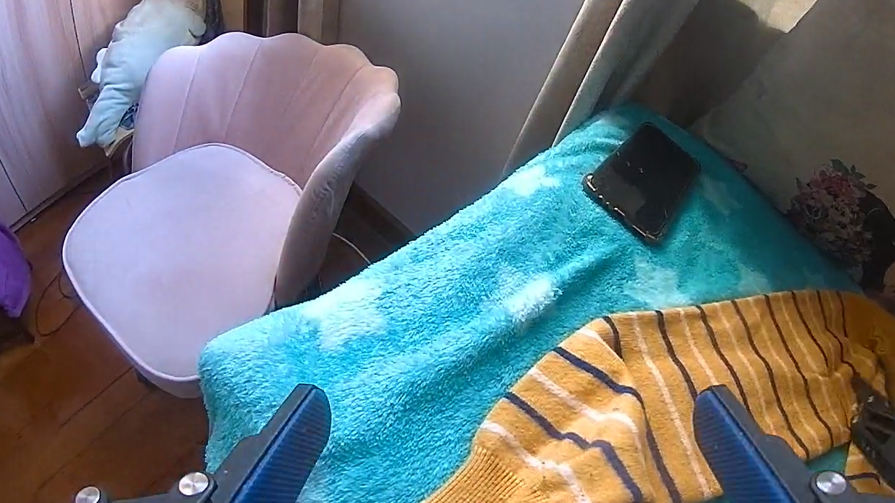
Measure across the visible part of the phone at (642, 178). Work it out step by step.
True span ≈ 7.5 cm
Opposite edges: (612, 153), (678, 209)
Span in the image = √((678 - 612)² + (209 - 153)²) = 87 px
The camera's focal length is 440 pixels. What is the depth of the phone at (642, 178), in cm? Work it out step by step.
Distance = focal length · true span / span in the image = 440 · 7.5 / 87 = 37.9 cm
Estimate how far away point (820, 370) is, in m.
0.29
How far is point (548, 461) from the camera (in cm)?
18.7
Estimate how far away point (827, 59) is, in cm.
28.0
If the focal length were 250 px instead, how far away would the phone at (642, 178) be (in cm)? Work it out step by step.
Distance = focal length · true span / span in the image = 250 · 7.5 / 87 = 21.6 cm
